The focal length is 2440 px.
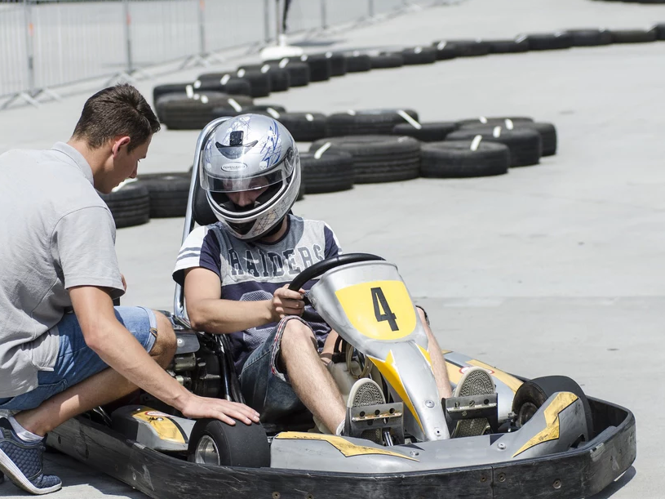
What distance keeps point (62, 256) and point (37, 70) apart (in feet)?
74.2

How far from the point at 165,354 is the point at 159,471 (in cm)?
81

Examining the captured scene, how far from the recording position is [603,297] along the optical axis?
11.7 m

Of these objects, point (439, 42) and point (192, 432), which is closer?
point (192, 432)

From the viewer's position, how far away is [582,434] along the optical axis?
6.95 m

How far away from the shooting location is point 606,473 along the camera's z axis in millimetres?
6725

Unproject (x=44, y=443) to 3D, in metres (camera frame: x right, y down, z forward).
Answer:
(-0.95, 0.64, 8.00)

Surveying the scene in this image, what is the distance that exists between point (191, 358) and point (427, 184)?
33.7 feet

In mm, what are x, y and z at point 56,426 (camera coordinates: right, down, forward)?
(-836, 536, 7377)

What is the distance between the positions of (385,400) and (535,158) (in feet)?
39.2

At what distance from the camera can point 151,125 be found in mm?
7313

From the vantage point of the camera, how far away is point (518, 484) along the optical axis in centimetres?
633

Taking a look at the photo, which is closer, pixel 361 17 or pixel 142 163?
pixel 142 163

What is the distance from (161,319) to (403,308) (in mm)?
784

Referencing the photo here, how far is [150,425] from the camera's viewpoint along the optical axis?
7188 millimetres

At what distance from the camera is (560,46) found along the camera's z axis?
33576 mm

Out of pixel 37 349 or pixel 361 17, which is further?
pixel 361 17

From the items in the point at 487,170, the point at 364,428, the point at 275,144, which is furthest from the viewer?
the point at 487,170

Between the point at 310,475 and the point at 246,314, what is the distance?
47.7 inches

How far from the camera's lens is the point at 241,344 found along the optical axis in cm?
794

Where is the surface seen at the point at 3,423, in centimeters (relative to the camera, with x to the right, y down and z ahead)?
(-96, 51, 710)

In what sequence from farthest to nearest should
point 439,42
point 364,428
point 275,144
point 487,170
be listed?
point 439,42
point 487,170
point 275,144
point 364,428

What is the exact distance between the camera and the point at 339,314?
718cm
